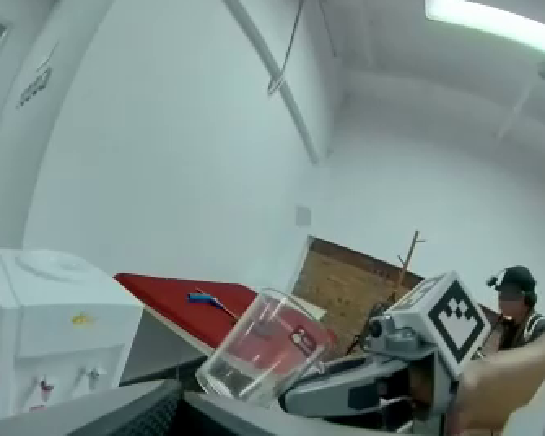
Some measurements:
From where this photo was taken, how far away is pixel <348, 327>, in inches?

approximately 100.5 inches

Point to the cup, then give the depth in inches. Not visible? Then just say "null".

<262, 344>, 6.8 inches

